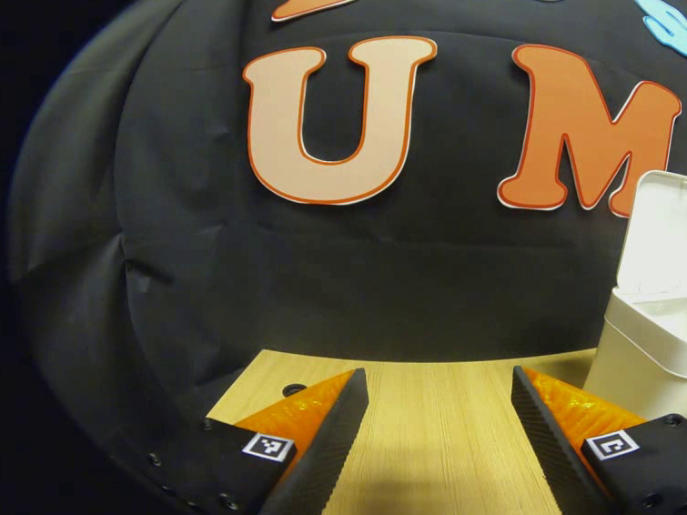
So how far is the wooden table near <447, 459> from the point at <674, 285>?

491 millimetres.

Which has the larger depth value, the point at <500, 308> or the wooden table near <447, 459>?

The point at <500, 308>.

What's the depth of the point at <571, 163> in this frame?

324 millimetres.

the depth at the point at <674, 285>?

220 millimetres.

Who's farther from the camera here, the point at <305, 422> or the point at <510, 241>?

The point at <510, 241>.

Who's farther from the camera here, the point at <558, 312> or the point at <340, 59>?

The point at <558, 312>.

